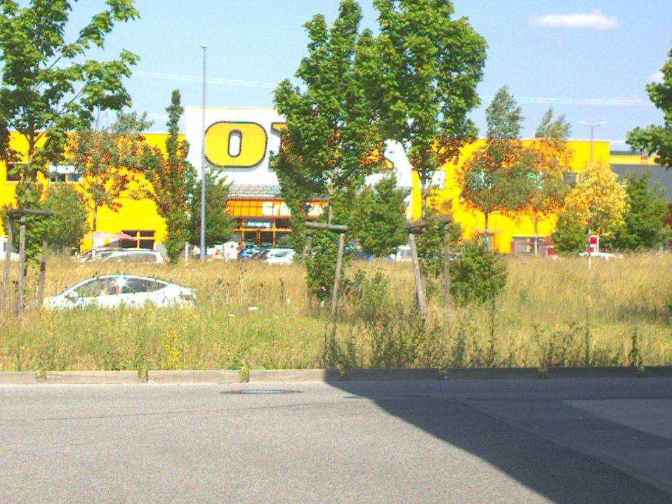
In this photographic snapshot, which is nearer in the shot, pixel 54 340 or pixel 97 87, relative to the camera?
pixel 54 340

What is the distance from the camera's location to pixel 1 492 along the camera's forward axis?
1437 centimetres

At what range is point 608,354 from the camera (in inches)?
1093

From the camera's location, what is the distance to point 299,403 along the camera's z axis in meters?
22.2

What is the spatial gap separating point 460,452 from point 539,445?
34.2 inches

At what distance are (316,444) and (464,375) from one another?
350 inches

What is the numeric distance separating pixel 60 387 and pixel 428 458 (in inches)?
381

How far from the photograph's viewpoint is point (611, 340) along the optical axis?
1185 inches

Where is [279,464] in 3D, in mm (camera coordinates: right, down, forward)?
(-384, 1421, 16195)

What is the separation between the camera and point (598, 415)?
21078 mm

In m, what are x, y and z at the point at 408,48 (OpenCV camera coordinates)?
(0.96, -2.71, 32.26)

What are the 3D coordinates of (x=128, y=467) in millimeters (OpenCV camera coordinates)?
(-1366, 1418, 15848)

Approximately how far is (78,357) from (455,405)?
6.28m

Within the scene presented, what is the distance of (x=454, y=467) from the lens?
16.0m

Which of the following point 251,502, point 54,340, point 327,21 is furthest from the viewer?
point 327,21

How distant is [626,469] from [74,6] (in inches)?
761

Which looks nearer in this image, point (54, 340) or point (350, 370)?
point (350, 370)

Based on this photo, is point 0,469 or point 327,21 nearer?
point 0,469

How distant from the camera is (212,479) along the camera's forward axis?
1526cm

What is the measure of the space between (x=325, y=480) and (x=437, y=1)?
59.2 feet

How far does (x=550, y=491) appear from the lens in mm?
14595

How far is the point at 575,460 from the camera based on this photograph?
1640cm

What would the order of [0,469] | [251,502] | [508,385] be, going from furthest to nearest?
[508,385], [0,469], [251,502]
